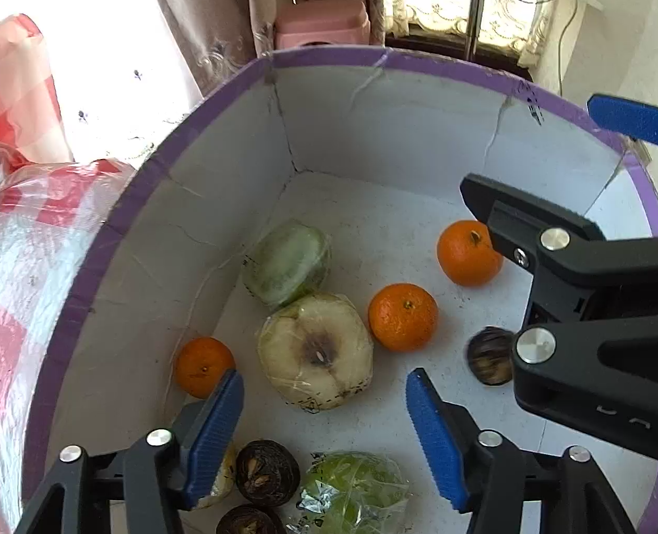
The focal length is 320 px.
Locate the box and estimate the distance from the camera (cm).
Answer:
(427, 122), 19.3 cm

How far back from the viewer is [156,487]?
1.89 inches

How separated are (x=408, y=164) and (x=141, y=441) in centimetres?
23.1

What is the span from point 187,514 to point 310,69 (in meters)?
0.301

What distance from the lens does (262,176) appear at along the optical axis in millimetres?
227

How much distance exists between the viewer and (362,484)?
0.133 m

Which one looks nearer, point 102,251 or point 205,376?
point 102,251

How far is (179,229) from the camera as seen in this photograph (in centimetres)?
16.5

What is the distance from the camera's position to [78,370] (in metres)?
0.107

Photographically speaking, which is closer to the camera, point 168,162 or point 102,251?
point 102,251

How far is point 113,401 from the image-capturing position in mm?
128

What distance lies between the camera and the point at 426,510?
144 millimetres

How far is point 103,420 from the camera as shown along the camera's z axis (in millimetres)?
121

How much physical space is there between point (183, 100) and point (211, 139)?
977 millimetres

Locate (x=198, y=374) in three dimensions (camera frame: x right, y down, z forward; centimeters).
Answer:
(-7.5, 6.1, 16.6)

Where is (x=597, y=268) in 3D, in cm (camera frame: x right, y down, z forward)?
(5.2, -0.1, 4.6)

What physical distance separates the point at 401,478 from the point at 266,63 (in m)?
0.261

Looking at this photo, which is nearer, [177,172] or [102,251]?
[102,251]
